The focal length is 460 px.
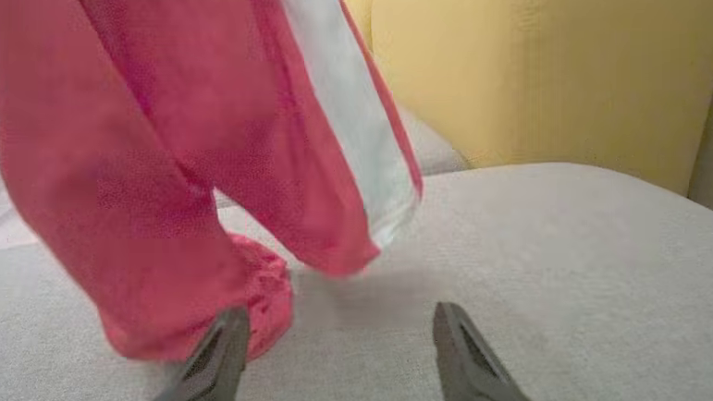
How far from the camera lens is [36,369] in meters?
0.249

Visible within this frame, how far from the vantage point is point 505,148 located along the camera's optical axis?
2.285 feet

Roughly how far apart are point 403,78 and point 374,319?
103.8 centimetres

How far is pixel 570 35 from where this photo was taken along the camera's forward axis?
61.7cm

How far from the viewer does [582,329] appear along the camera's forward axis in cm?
25.1

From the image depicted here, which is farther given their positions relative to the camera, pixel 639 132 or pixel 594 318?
pixel 639 132

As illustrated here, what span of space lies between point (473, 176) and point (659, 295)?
0.269 m

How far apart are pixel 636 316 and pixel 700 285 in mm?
61

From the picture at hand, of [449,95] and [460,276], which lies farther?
[449,95]

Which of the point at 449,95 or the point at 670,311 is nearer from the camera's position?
the point at 670,311

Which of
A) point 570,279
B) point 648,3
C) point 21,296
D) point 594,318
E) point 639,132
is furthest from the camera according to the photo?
point 639,132

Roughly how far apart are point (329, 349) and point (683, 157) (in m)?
0.682

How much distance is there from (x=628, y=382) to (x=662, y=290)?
90 mm

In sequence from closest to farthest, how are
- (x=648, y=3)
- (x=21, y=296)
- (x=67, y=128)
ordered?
(x=67, y=128)
(x=21, y=296)
(x=648, y=3)

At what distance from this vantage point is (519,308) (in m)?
0.271

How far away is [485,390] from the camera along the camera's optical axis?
0.251 feet

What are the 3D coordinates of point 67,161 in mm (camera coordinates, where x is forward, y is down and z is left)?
(180, -16, 115)

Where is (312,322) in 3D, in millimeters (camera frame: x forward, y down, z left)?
(271, 75, 27)

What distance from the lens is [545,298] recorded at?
0.912 ft

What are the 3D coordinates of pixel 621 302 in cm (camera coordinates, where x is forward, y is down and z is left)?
(27.1, 6.1, -15.8)

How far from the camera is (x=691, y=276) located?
0.966 ft

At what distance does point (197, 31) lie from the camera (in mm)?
197

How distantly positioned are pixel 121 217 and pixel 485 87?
24.22 inches
